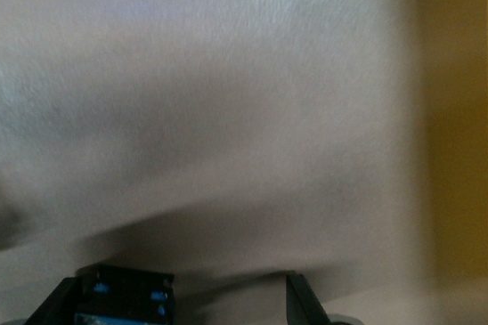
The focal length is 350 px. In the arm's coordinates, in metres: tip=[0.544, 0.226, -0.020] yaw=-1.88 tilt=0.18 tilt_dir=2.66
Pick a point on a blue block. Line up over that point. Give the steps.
Blue block: at (121, 320)
Going straight down, the gripper lands at: (185, 281)
Error right in the image ≈ -0.018 m
Error up in the image ≈ 0.016 m, after correcting for the viewing angle (in raw pixels, the point is below the landing spot)
Image right, in the arm's axes = (cos(yaw), sin(yaw)) = (cos(-1.88), sin(-1.88)) = (-0.304, -0.953)
Image up, in the arm's axes = (-sin(yaw), cos(yaw)) = (0.953, -0.304)
Move = error right * image right + error up * image up = -0.018 * (-0.304, -0.953) + 0.016 * (0.953, -0.304) = (0.021, 0.012) m
Goal = tip + move = (0.544, 0.226) + (0.021, 0.012) = (0.565, 0.238) m
Length of the move = sqrt(0.021^2 + 0.012^2) = 0.024 m
Lined up before moving (within 0.02 m)? 0.024 >= 0.02, so no
